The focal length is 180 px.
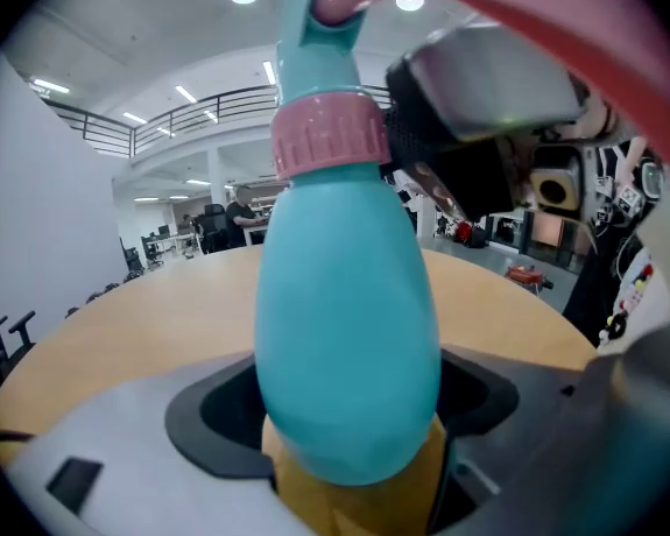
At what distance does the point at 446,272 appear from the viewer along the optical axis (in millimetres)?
306

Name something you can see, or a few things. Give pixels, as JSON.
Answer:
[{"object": "spray bottle", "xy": [345, 303]}]

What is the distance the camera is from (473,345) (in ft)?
0.45

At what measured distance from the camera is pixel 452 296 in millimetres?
223

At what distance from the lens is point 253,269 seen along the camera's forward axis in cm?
40.1

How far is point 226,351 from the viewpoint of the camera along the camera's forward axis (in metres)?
0.16

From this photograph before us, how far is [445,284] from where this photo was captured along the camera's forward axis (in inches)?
10.17
